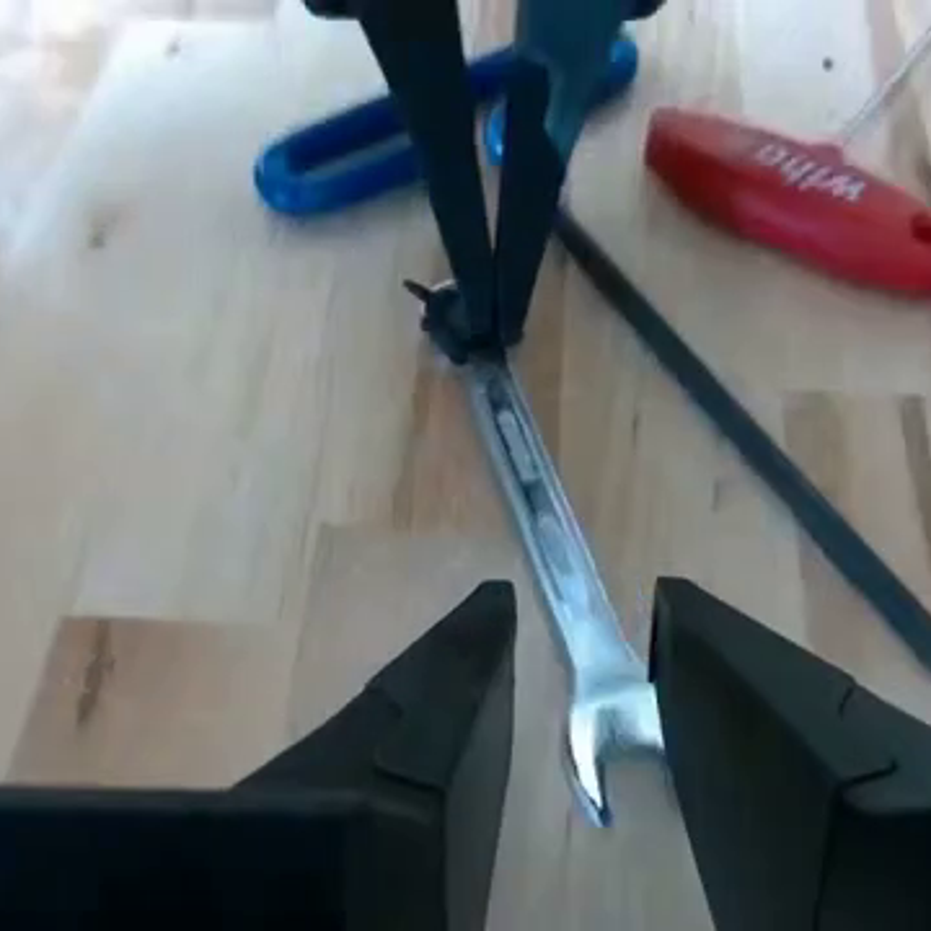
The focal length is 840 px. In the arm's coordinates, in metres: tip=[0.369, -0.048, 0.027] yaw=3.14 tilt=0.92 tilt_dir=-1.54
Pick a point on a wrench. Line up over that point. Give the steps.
Wrench: pixel (552, 554)
Going straight down, the gripper lands at: (590, 683)
Offset right in the image ≈ -0.005 m
Offset up in the image ≈ 0.023 m
Image right, in the arm's axes = (cos(yaw), sin(yaw)) = (cos(3.14), sin(3.14)) = (-1.000, 0.002)
Image up, in the arm's axes = (-sin(yaw), cos(yaw)) = (-0.002, -1.000)
Move = offset right × image right + offset up × image up = -0.005 × (-1.000, 0.002) + 0.023 × (-0.002, -1.000) = (0.005, -0.023) m
Target = tip + move = (0.369, -0.048) + (0.005, -0.023) = (0.374, -0.071) m
Length of the move = √(0.005² + (-0.023)²) = 0.024 m
Lined up before moving (within 0.02 m)? 0.024 ≥ 0.02, so no
